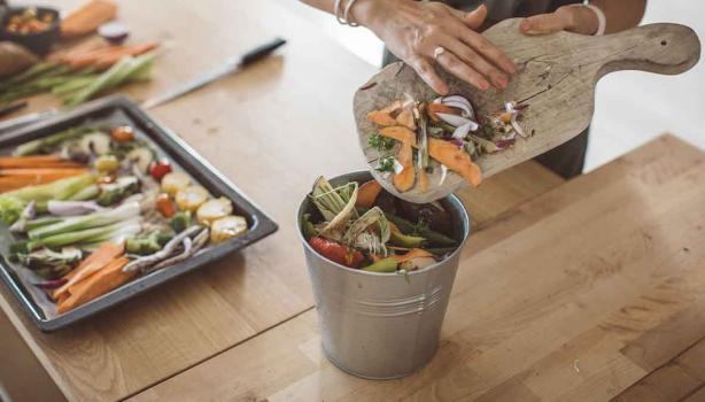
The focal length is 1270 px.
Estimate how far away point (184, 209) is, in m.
1.67
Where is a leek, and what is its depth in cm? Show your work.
Location: (88, 234)
Edges: (26, 246), (141, 225)
Size in pixels = √((141 - 26)² + (246 - 225)²) = 117 px
Real size ≈ 15.0 cm
Depth = focal length · real size / size in pixels = 1270 · 15.0 / 117 = 162.8 cm
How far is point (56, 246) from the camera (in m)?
1.61
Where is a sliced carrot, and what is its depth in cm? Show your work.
Location: (97, 285)
Edges: (56, 310), (129, 261)
Size in pixels = √((129 - 56)² + (310 - 261)²) = 88 px
Real size ≈ 10.5 cm
Depth = focal length · real size / size in pixels = 1270 · 10.5 / 88 = 151.5 cm
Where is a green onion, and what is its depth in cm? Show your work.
Location: (87, 221)
Edges: (28, 236), (139, 208)
Size in pixels = √((139 - 28)² + (236 - 208)²) = 114 px
Real size ≈ 14.9 cm
Depth = focal length · real size / size in pixels = 1270 · 14.9 / 114 = 166.0 cm
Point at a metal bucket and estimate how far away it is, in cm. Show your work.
Location: (381, 304)
Edges: (345, 369), (448, 196)
Size in pixels = √((448 - 345)² + (369 - 196)²) = 201 px
Real size ≈ 21.8 cm
Depth = focal length · real size / size in pixels = 1270 · 21.8 / 201 = 137.7 cm
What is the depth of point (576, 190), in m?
1.72
